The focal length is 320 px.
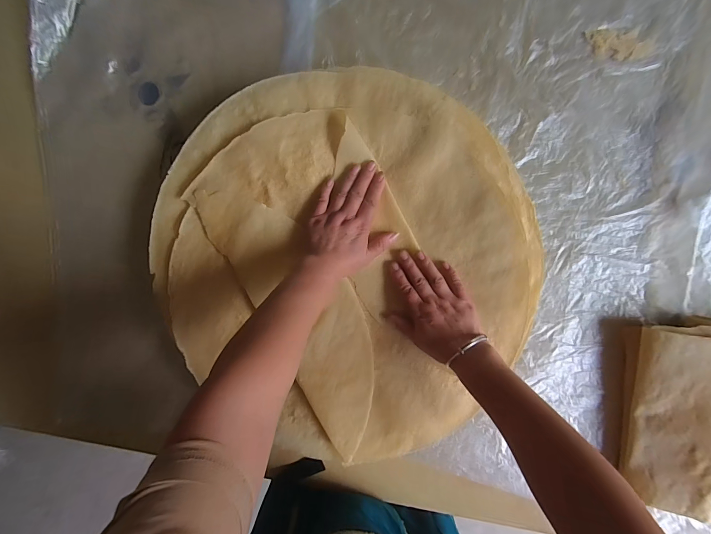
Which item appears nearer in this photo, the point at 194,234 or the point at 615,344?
the point at 194,234

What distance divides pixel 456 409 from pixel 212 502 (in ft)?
1.19

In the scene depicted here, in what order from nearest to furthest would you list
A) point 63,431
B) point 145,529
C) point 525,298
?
1. point 145,529
2. point 525,298
3. point 63,431

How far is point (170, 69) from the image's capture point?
50.9 cm

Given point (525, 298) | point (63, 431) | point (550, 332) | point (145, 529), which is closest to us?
point (145, 529)

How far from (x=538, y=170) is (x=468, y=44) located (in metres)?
0.22

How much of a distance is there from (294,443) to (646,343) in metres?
0.55

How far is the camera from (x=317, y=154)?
0.47 meters

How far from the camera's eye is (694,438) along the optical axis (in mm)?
449

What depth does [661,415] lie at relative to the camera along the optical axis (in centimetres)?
46.6

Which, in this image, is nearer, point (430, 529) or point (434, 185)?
point (434, 185)

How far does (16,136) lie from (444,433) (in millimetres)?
911

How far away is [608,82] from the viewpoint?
469 millimetres

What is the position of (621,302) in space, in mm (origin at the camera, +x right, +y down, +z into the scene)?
(415, 55, 495)

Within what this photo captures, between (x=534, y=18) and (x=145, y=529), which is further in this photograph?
(x=534, y=18)

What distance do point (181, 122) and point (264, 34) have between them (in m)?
0.19

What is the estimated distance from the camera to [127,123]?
0.53m

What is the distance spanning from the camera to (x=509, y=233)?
0.45m

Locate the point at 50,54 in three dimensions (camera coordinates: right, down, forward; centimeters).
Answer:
(-49.3, -34.3, 51.2)

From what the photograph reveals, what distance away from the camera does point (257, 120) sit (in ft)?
1.51

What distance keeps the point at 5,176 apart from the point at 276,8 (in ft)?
1.87

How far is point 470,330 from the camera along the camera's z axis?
43.4cm

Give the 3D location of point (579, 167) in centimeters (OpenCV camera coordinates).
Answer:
(34.1, -15.1, 48.2)
